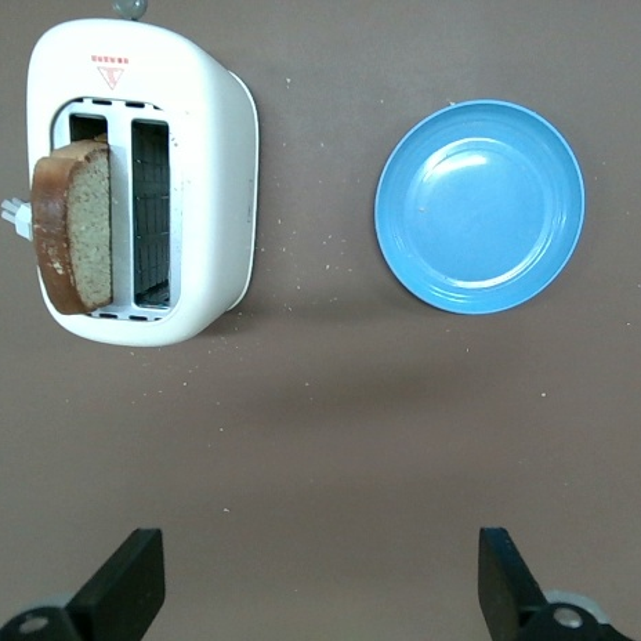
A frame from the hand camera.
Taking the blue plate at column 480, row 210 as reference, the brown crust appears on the left side in the photo.
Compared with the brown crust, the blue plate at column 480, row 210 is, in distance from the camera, farther.
